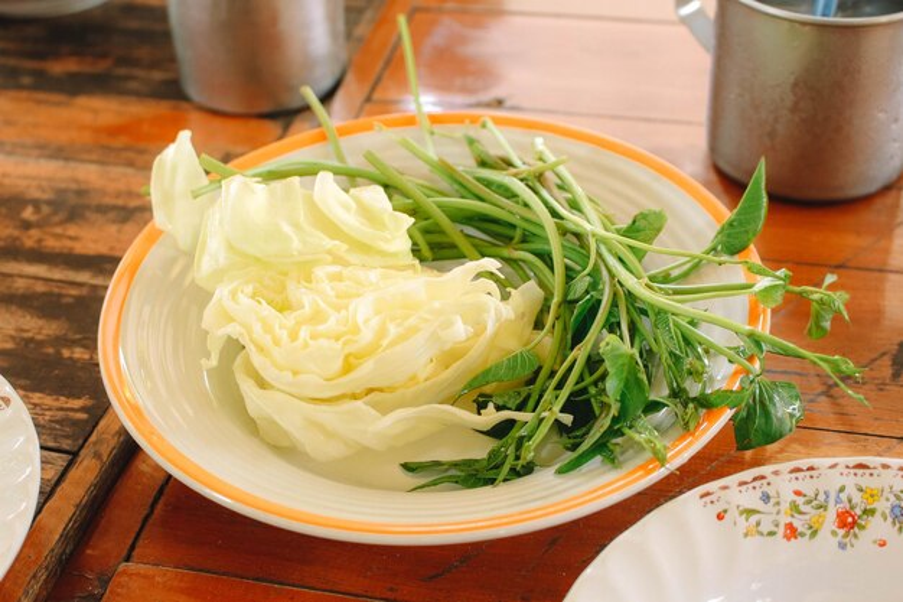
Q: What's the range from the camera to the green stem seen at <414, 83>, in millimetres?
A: Approx. 692 mm
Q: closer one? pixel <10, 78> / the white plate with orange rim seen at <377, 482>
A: The white plate with orange rim seen at <377, 482>
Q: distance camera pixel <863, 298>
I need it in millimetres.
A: Approx. 676 mm
